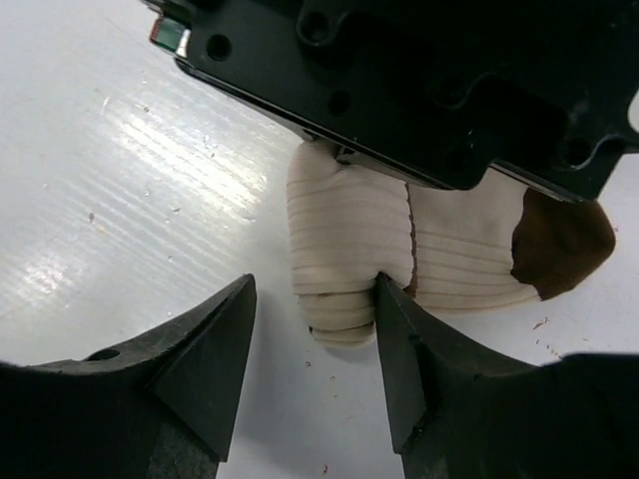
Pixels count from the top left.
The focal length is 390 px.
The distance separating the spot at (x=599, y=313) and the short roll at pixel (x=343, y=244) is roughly 0.134 m.
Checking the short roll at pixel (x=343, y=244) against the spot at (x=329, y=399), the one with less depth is the short roll at pixel (x=343, y=244).
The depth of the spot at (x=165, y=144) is 0.166 m.
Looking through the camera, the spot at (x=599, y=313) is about 0.182 m away.
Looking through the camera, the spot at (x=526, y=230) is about 0.169 m away.
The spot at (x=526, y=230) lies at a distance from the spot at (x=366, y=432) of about 0.110 m.
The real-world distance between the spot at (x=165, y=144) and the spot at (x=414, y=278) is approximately 0.119 m.
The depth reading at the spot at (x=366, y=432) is 0.164 m.
